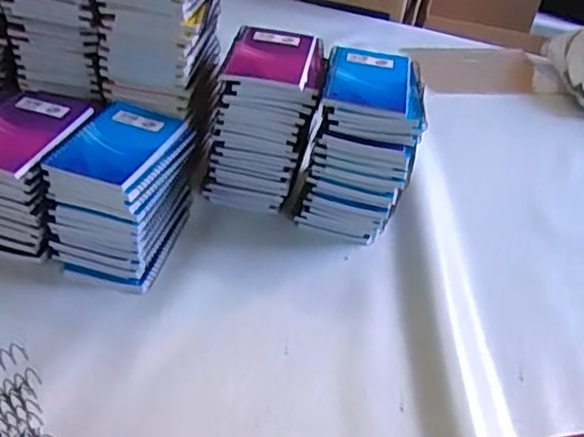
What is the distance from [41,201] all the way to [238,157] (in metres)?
0.212

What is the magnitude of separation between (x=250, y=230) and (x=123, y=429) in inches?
10.93

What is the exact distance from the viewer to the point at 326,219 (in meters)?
0.693

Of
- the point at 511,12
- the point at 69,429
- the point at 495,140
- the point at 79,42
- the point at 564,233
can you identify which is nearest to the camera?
the point at 69,429

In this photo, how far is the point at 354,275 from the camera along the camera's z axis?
646 millimetres

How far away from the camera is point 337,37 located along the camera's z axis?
4.062 feet

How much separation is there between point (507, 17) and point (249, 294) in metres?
1.231

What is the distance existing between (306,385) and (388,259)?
193mm

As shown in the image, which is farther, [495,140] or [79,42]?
[495,140]

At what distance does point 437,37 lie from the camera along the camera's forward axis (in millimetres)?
1257

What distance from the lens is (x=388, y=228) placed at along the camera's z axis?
700mm

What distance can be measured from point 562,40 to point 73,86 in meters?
0.874

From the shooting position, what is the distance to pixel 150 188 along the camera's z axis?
0.569 meters

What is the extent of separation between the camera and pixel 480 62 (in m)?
1.167

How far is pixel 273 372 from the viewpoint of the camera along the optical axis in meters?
0.535

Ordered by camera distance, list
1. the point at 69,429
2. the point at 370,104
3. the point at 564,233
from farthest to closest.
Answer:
the point at 564,233 > the point at 370,104 > the point at 69,429

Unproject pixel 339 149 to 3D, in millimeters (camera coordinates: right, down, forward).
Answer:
(48, -69, 621)

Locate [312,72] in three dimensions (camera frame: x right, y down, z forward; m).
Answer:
(0.021, -0.154, 0.648)

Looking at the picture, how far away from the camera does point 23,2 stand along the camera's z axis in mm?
642

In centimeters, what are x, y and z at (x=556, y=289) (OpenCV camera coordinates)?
(28.1, 7.6, 65.7)

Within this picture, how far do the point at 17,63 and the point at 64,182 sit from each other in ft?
0.676

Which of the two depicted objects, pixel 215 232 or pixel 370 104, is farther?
pixel 215 232

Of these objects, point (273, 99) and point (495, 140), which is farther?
point (495, 140)
